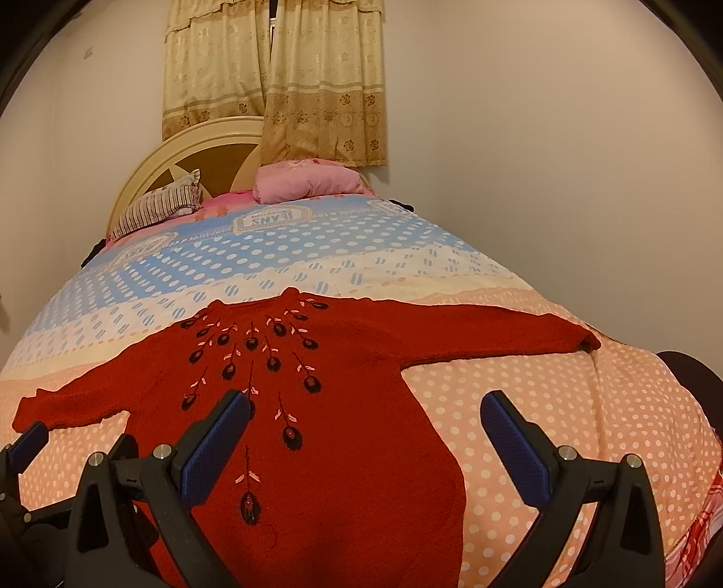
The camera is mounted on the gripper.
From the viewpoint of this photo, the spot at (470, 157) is 60 in away.
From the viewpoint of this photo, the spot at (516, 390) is 12 in away.
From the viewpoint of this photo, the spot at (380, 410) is 11 in away.
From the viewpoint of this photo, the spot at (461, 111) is 56 in away.
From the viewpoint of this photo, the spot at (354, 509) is 8 in away.
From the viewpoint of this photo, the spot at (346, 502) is 8 in away.
